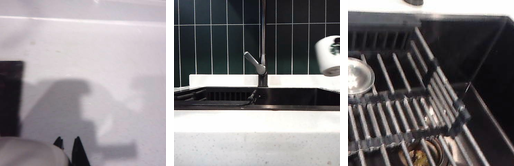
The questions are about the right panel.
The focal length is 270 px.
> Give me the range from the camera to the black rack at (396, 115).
about 44.2 centimeters
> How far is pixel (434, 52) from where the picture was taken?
about 60.9 centimeters
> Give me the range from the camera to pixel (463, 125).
about 39.2 centimeters
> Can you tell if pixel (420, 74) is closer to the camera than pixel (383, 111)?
no
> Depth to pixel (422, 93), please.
about 47.5 centimeters
